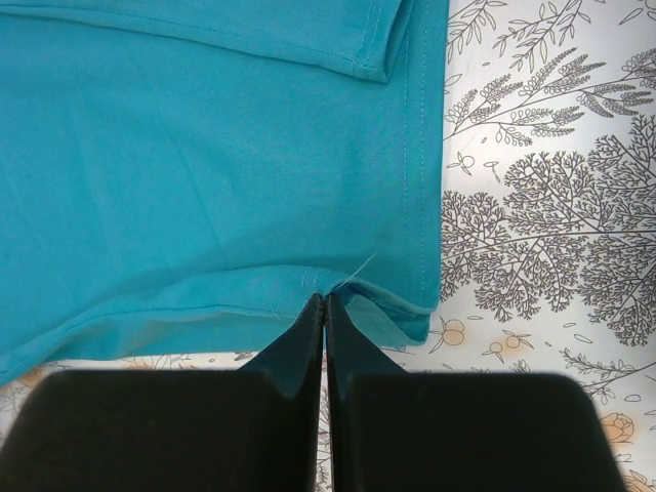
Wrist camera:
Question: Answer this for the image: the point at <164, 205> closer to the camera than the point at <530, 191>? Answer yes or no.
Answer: no

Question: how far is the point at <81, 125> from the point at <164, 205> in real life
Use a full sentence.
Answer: The straight-line distance between the point at <164, 205> and the point at <81, 125> is 80 mm.

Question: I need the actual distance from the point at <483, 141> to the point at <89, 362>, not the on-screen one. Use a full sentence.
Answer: The actual distance between the point at <483, 141> and the point at <89, 362> is close to 299 mm.

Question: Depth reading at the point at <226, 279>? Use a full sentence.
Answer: The depth at the point at <226, 279> is 236 mm.

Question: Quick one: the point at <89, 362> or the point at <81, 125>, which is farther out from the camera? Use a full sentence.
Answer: Of the point at <81, 125> and the point at <89, 362>, the camera is farther from the point at <89, 362>.

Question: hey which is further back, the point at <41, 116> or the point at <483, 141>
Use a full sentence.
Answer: As for the point at <41, 116> and the point at <483, 141>, the farther away is the point at <41, 116>.

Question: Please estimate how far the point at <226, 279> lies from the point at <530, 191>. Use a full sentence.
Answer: The Euclidean distance from the point at <226, 279> to the point at <530, 191> measures 169 mm.

